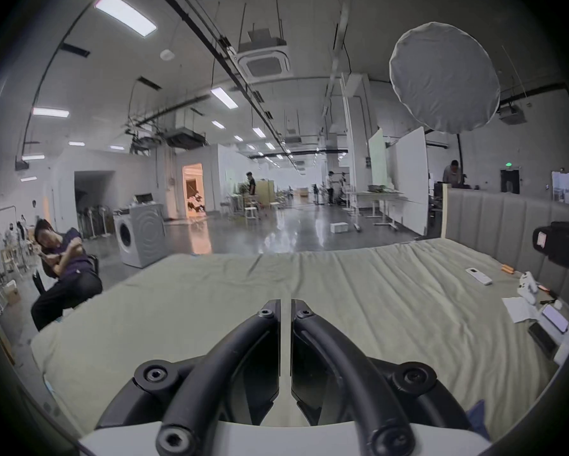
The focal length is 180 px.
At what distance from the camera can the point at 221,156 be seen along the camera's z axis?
6.775 metres

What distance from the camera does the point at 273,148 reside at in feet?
24.414

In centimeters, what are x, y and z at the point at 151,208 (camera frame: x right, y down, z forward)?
(-190.7, -26.6, 213.7)

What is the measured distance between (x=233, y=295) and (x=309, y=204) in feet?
21.840

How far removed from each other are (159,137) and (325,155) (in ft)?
23.132

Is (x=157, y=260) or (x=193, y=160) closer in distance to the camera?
(x=157, y=260)

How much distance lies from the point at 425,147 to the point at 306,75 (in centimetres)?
506.3

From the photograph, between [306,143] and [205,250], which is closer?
[205,250]

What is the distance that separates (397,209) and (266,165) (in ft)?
18.659

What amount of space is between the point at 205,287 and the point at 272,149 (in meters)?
7.707

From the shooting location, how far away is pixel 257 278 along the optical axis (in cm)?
77.8

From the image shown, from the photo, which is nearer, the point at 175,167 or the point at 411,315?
the point at 411,315

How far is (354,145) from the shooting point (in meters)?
5.340

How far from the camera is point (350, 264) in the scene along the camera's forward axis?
0.823 m

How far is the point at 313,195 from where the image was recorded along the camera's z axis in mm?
7136

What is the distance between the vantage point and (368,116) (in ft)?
16.607

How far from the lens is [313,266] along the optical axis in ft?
2.802

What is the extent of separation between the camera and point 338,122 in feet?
20.758

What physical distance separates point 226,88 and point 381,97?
573.3 centimetres

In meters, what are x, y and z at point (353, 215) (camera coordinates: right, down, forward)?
(2.026, -0.372, 5.080)

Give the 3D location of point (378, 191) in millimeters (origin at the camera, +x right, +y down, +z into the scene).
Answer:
(1951, -753, 3387)

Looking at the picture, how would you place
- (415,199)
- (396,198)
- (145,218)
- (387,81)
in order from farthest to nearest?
1. (387,81)
2. (396,198)
3. (415,199)
4. (145,218)

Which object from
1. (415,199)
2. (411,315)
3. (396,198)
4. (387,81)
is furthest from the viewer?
(387,81)
